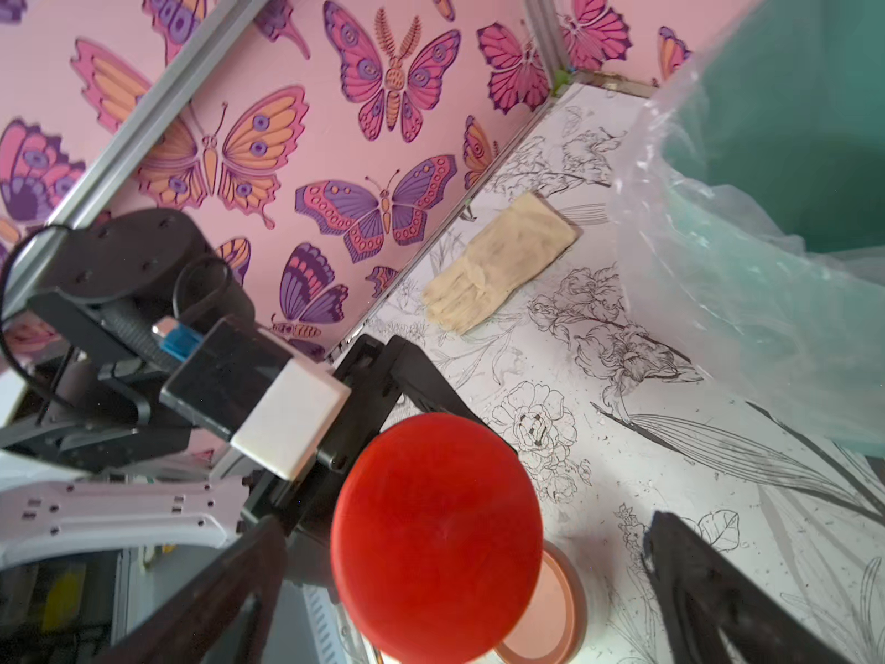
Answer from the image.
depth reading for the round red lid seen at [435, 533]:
11cm
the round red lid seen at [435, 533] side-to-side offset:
1cm to the left
